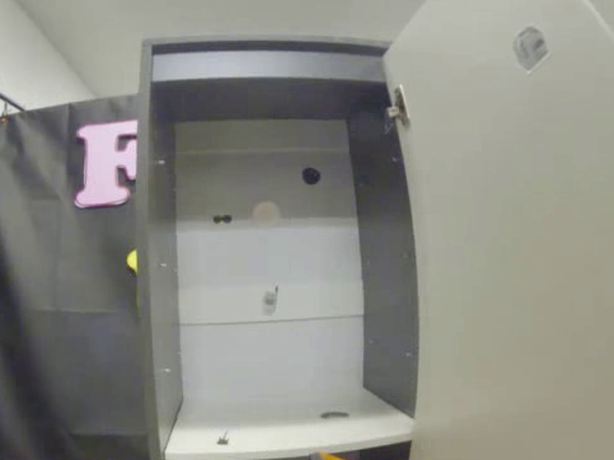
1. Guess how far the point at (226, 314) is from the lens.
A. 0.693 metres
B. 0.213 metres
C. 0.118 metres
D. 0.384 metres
D. 0.384 metres
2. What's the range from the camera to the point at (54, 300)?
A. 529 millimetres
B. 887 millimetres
A. 529 millimetres
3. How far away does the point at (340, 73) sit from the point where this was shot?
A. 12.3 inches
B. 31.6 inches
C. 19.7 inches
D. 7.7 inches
A. 12.3 inches
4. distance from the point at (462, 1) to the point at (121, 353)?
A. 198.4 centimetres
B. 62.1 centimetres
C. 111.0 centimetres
B. 62.1 centimetres
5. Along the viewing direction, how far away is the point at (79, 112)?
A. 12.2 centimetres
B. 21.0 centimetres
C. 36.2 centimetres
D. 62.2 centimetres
D. 62.2 centimetres
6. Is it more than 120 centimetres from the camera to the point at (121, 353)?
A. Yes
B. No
B. No
